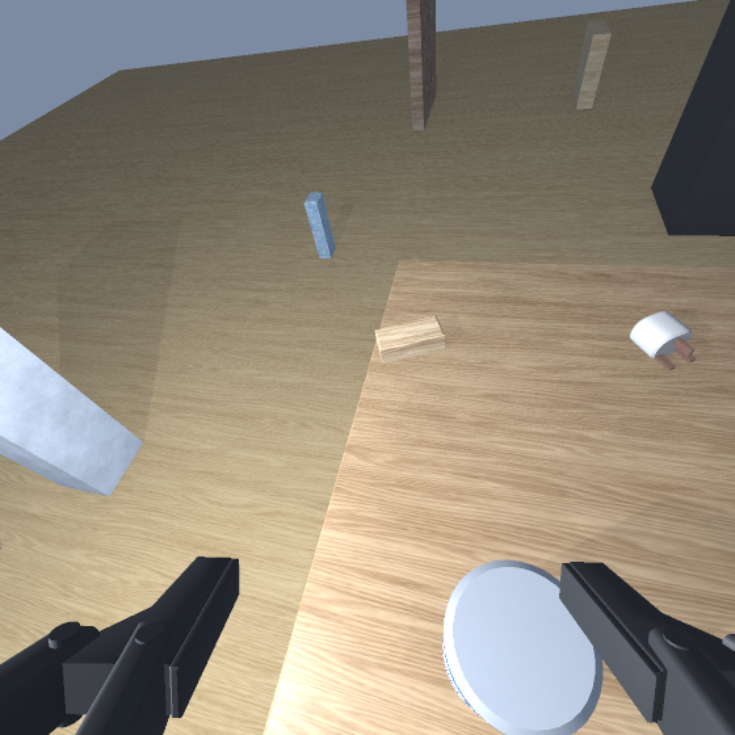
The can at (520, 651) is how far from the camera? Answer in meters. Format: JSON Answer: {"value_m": 0.169}
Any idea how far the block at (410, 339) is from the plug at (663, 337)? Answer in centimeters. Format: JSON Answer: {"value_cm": 23.5}
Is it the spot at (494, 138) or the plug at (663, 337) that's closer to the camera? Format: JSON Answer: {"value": "plug at (663, 337)"}
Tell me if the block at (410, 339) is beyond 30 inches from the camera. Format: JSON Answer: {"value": false}
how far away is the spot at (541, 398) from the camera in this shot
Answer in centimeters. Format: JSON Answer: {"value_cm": 38.1}
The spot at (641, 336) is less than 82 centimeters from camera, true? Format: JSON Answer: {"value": true}
